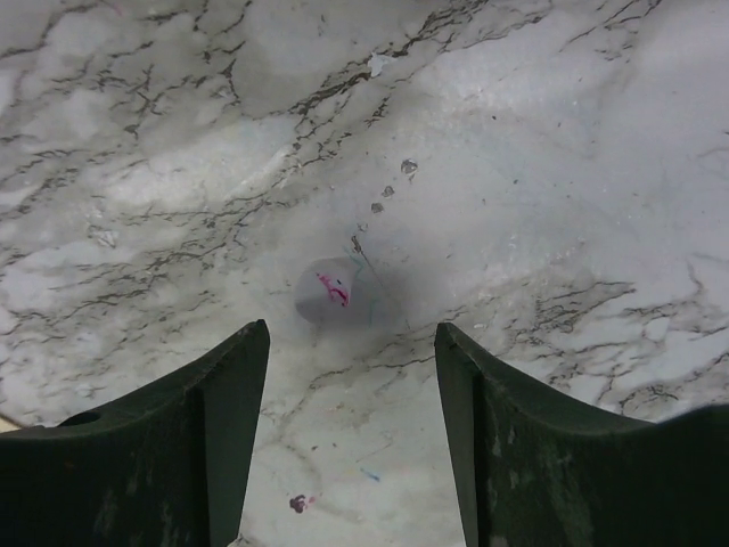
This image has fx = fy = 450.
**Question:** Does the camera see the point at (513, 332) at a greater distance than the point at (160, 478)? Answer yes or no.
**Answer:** Yes

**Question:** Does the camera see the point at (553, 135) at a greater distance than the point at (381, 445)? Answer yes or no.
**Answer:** No

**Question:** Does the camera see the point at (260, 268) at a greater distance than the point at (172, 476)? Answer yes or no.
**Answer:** Yes

